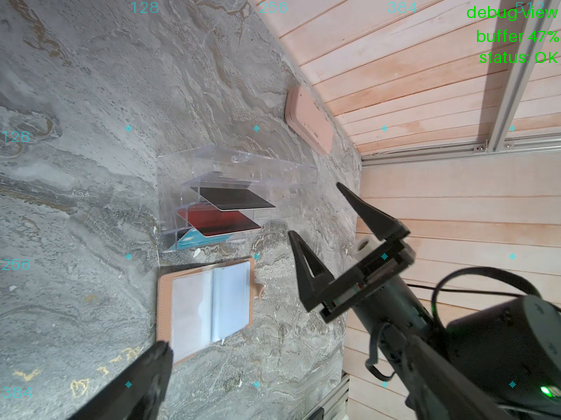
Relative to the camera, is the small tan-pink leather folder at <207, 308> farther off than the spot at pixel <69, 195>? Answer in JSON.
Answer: {"answer": true}
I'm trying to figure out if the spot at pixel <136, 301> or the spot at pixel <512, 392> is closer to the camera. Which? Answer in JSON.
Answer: {"answer": "spot at pixel <512, 392>"}
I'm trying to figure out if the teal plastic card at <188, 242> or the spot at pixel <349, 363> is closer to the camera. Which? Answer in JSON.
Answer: {"answer": "teal plastic card at <188, 242>"}
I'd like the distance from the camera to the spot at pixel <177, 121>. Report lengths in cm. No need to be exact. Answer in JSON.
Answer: {"answer_cm": 28}
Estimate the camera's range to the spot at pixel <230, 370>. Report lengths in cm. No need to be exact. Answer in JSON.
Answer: {"answer_cm": 36}
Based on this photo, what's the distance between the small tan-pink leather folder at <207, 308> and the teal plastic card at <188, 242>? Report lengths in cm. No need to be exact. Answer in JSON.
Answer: {"answer_cm": 9}
